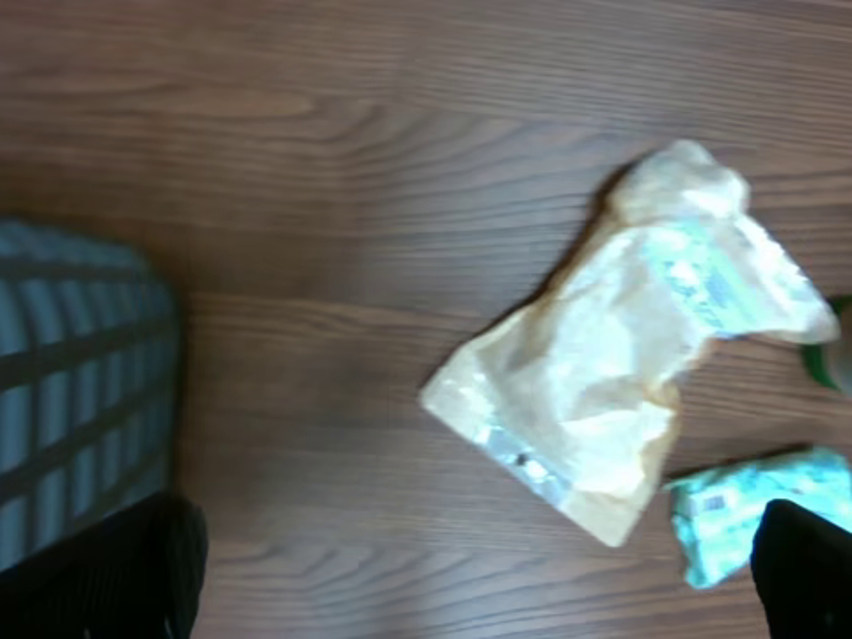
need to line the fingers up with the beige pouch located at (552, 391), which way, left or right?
right
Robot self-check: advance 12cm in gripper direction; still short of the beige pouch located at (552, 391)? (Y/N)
Y
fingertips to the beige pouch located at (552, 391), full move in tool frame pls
right by 4.7cm; down by 11.5cm; forward by 21.7cm
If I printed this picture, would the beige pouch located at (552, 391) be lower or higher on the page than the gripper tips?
higher
